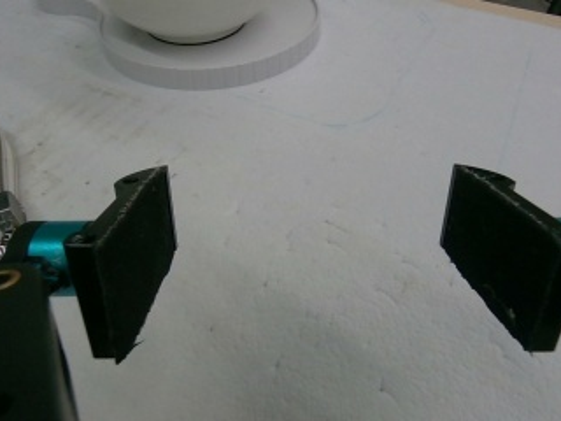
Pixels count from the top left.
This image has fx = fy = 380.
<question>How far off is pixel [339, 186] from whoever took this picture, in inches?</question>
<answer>7.8 inches.</answer>
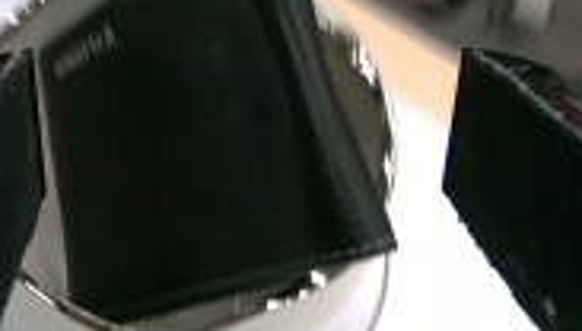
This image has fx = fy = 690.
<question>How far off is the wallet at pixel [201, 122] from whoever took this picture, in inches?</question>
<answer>7.1 inches.</answer>
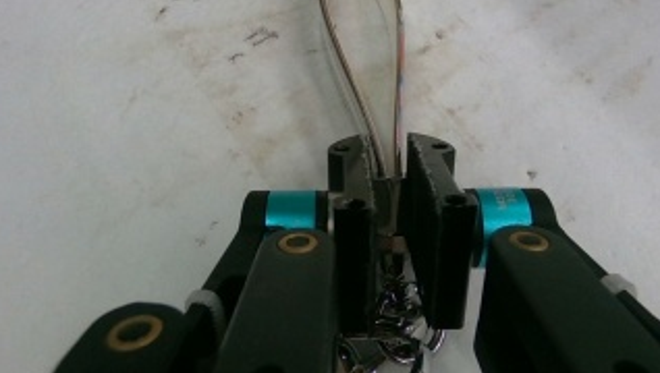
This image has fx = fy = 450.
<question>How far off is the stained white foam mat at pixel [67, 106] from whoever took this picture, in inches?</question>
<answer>4.5 inches.</answer>
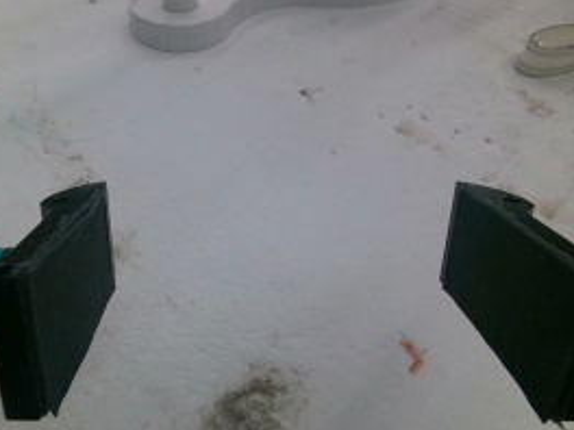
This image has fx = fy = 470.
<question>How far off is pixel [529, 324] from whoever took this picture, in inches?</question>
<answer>3.3 inches.</answer>
